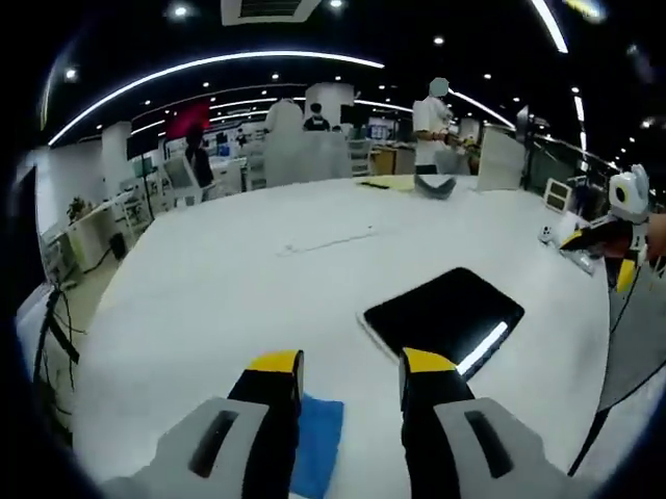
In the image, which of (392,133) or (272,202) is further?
(392,133)

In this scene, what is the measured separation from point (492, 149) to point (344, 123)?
3419 millimetres

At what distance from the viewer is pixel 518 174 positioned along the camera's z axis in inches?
45.20

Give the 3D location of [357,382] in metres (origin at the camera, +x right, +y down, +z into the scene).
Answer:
(0.013, 0.133, 0.201)

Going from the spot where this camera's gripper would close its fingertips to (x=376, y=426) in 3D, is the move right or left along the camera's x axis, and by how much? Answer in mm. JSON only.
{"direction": "right", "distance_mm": 32}

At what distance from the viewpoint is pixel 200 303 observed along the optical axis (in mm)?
292

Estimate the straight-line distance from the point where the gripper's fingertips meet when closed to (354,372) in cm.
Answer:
11.6

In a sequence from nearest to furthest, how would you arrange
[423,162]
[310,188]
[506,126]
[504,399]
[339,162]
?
[504,399], [310,188], [339,162], [423,162], [506,126]

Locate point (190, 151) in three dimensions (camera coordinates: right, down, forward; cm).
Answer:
(-143.6, -96.5, 151.4)

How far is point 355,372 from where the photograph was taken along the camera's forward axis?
0.211 m

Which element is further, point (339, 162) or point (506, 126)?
point (506, 126)

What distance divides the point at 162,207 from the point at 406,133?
20.558ft

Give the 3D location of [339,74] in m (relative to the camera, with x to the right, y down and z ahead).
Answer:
(-0.126, -4.631, 4.246)

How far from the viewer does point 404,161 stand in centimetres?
453.2

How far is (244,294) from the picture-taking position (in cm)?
31.7

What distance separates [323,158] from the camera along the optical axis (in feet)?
3.445

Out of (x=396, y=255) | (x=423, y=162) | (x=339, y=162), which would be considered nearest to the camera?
(x=396, y=255)

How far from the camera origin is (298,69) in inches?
149.54

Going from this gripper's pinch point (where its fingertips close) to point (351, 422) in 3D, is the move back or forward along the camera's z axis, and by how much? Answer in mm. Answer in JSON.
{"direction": "forward", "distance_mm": 37}

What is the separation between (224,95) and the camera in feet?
13.484

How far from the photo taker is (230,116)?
4513 mm

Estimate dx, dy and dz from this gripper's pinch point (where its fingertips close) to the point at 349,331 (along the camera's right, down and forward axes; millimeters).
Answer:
(8, 45, 138)

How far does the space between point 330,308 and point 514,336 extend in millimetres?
273

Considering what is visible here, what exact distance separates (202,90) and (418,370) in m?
6.157

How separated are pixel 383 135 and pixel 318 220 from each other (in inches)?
234.71

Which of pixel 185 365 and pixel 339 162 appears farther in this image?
pixel 339 162

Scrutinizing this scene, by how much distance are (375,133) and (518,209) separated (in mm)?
5589
